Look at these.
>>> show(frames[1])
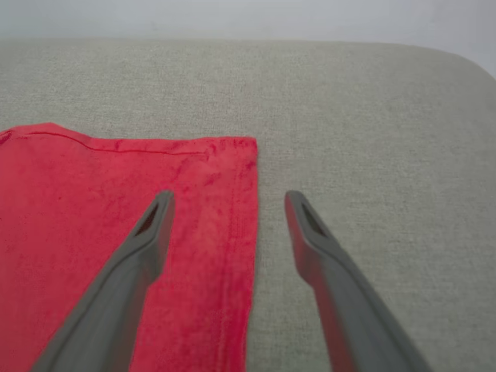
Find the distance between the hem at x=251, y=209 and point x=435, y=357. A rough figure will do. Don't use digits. one hundred thirty millimetres
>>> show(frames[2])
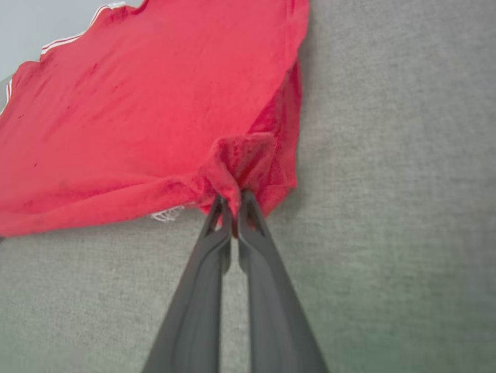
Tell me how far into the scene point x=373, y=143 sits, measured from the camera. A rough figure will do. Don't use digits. one hundred twenty-five millimetres
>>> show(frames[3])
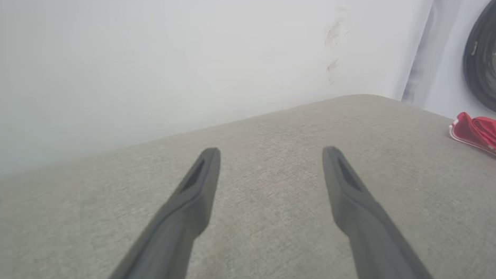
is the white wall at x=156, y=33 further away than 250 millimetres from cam yes
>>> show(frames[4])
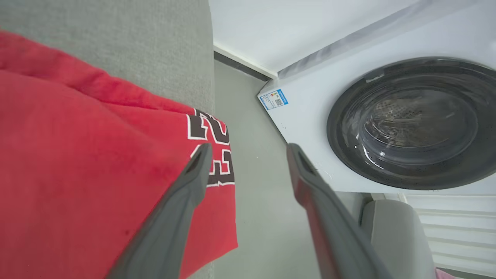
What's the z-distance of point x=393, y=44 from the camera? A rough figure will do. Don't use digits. four hundred twenty-eight millimetres
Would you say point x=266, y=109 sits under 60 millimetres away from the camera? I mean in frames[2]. no
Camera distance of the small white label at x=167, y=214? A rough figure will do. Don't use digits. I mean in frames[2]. one hundred forty-six millimetres
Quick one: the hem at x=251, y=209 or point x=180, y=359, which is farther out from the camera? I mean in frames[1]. the hem at x=251, y=209
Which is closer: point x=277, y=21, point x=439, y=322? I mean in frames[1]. point x=439, y=322
